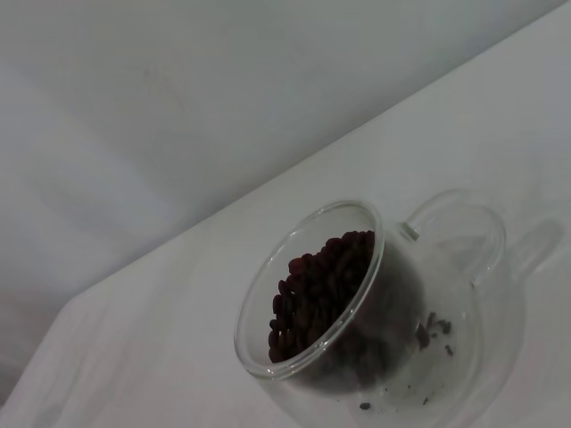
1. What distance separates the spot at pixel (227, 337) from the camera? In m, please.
about 0.402 metres
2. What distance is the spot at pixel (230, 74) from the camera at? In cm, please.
about 47.5 centimetres
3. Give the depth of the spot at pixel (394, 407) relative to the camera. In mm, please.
about 243 millimetres
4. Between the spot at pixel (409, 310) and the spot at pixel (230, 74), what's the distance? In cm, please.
about 32.3 centimetres
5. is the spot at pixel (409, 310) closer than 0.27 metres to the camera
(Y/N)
Y
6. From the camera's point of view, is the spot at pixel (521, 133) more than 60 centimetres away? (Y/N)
N
